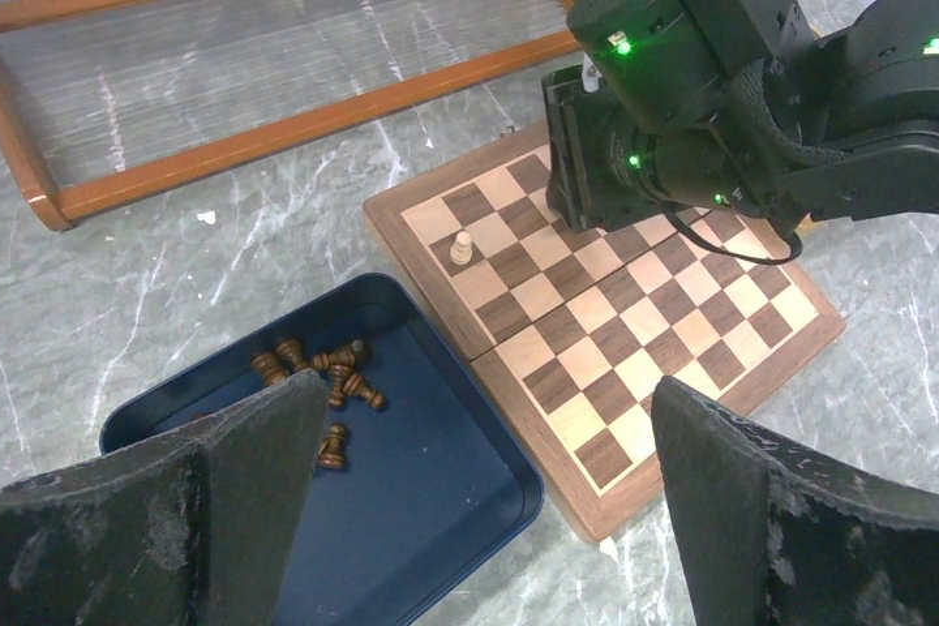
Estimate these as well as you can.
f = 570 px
**Question:** Fingertips: closer than 180 mm to the navy tray near [415, 502]? Reply YES or NO.
**Answer:** NO

**Question:** Could you estimate how far the wooden rack near [219, 144] is from the fingertips of the gripper (millimeters)?
**Answer:** around 362 mm

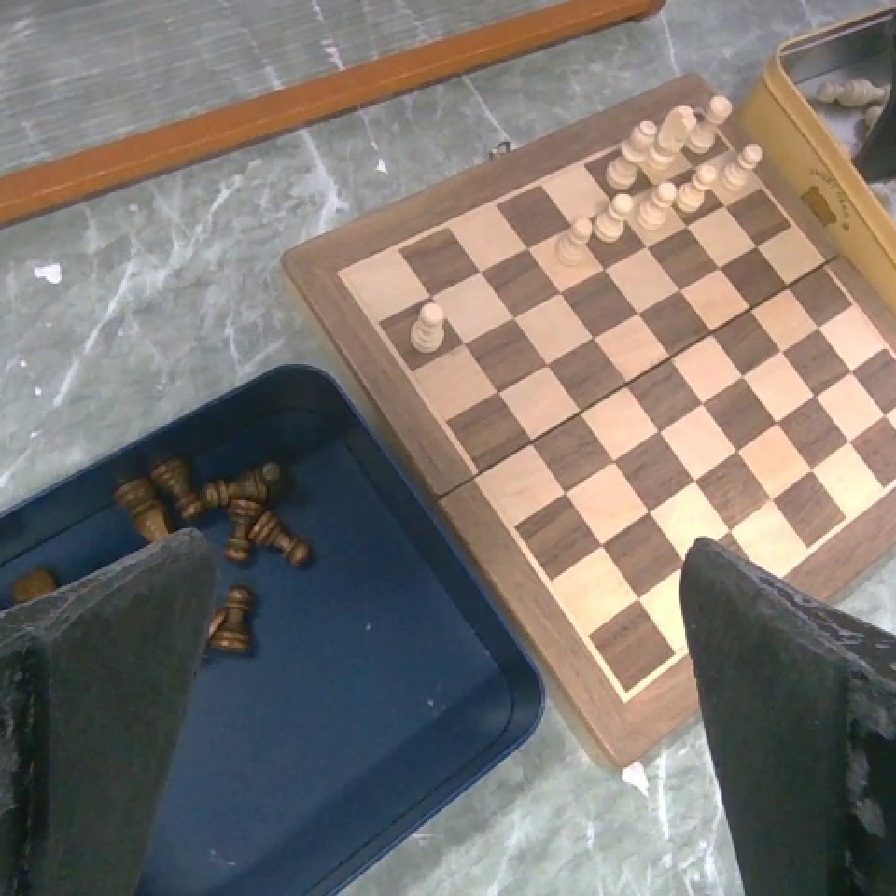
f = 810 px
**Question:** Could you estimate how far the navy tray near [400, 710] is from the fingertips of the gripper (millimeters)?
**Answer:** around 231 mm

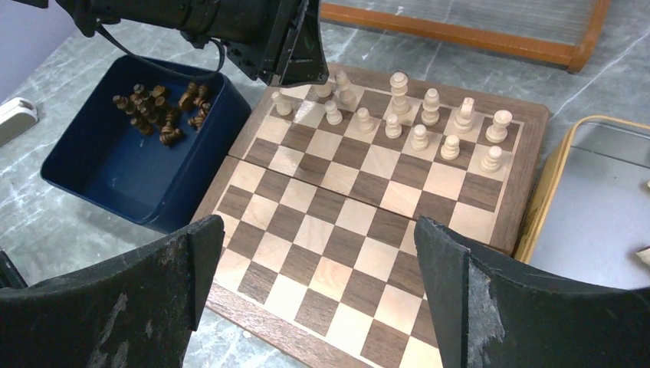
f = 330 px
**Question:** Could you estimate how far the yellow tray near [548, 185] is from the fingertips of the gripper (millimeters)?
**Answer:** around 205 mm

